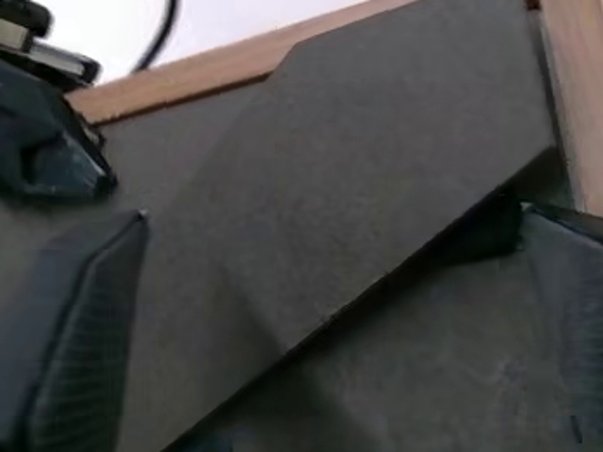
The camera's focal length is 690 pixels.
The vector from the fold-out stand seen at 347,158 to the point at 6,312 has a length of 0.067 metres.
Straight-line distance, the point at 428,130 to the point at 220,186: 0.041 metres.
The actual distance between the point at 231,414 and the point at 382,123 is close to 0.059 metres.
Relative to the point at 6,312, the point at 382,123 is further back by 0.049 metres.
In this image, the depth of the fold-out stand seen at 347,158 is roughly 0.120 metres.
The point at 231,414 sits 0.126 metres from the camera.
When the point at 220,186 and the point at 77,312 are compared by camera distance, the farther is the point at 220,186.
